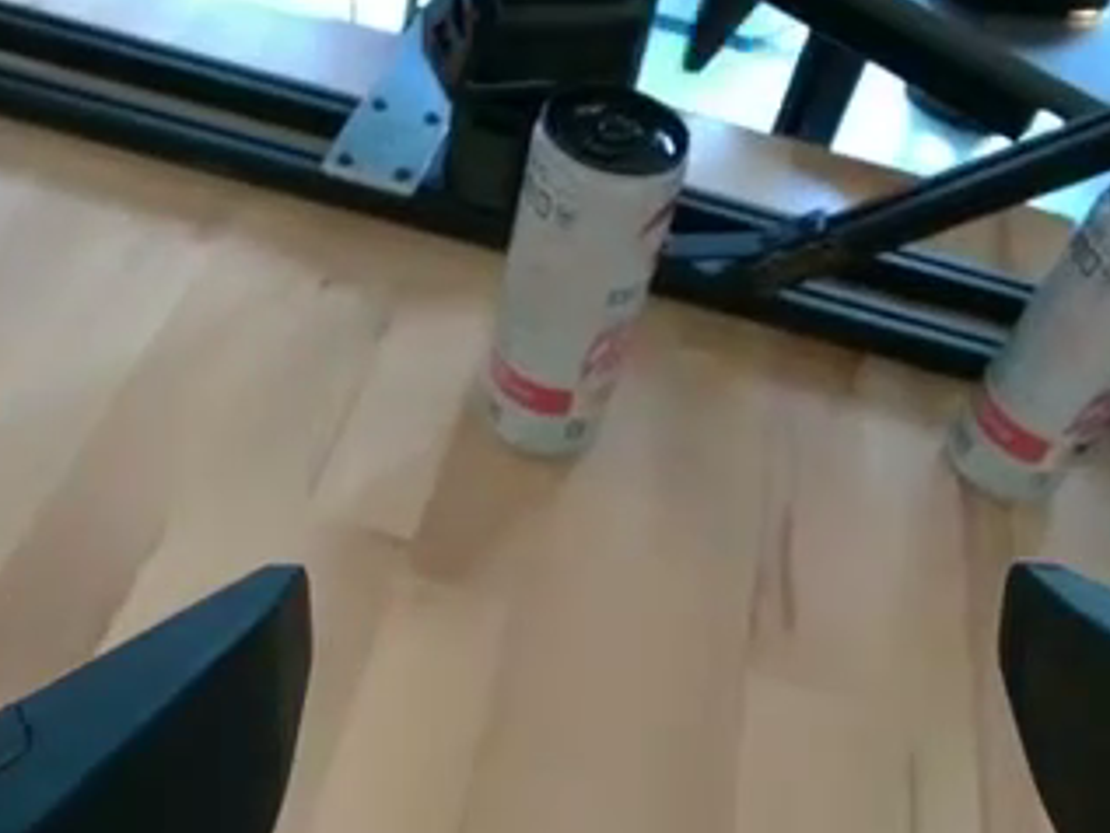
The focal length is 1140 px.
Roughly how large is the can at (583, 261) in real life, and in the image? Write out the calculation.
Actual size: about 15.6 cm
Endpoints: (541, 452), (622, 90)
Size in the image = sqrt((622 - 541)^2 + (452 - 90)^2) = 371 px
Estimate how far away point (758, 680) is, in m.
0.445
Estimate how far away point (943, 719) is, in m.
0.449
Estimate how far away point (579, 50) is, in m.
0.501
